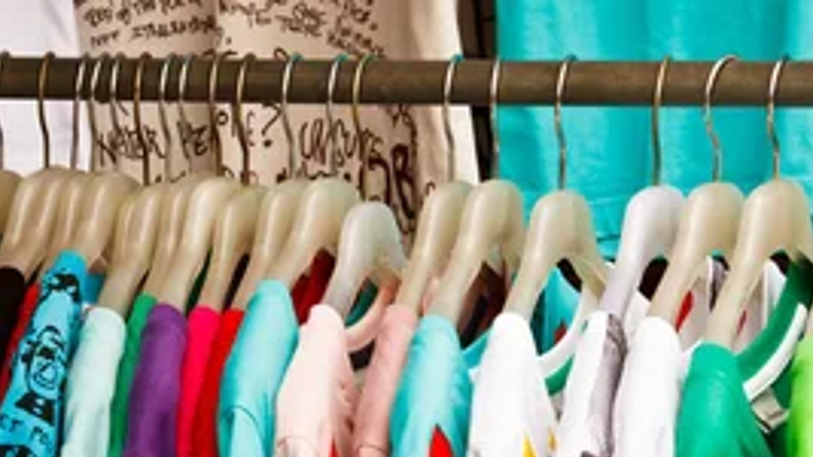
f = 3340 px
[request] Q: distance between the white hanger seen at (x=765, y=233) and the green shirt seen at (x=117, y=446)? Measure in metres. Reply in plain English.
[reply] Approximately 0.48 m.
